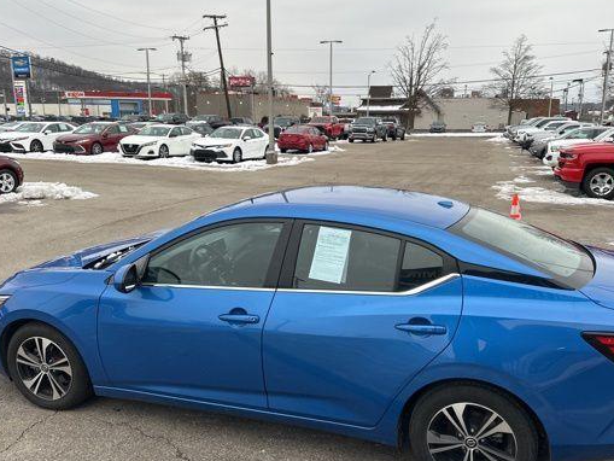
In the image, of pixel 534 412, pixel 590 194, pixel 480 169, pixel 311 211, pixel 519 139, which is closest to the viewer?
pixel 534 412

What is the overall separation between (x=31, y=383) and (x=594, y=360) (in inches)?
137

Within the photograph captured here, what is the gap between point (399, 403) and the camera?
2764 millimetres

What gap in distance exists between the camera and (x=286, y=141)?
29990mm

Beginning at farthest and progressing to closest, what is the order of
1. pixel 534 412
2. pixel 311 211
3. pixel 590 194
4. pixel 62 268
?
pixel 590 194 → pixel 62 268 → pixel 311 211 → pixel 534 412

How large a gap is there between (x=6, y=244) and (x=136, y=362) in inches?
261

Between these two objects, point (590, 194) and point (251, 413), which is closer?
point (251, 413)

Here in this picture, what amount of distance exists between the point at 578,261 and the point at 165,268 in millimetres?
2476

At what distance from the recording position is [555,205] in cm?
1252

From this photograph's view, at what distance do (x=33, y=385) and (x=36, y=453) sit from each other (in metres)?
0.61

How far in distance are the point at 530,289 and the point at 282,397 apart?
146 cm

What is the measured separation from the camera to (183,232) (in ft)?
10.8

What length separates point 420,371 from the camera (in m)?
2.65

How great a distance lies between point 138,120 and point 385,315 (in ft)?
181

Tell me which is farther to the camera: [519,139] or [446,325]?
[519,139]

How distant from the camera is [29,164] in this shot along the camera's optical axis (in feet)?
73.2

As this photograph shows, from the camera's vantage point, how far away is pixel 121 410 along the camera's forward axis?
370 cm

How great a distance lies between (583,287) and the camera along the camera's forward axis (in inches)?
105

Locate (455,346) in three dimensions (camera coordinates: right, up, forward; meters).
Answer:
(0.72, -0.56, 2.56)

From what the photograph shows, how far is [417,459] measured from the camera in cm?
285

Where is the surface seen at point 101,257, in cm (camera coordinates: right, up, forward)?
(-148, -20, 401)

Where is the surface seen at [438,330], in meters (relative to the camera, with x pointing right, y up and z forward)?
(0.64, -0.48, 2.60)

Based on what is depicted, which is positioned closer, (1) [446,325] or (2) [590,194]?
(1) [446,325]
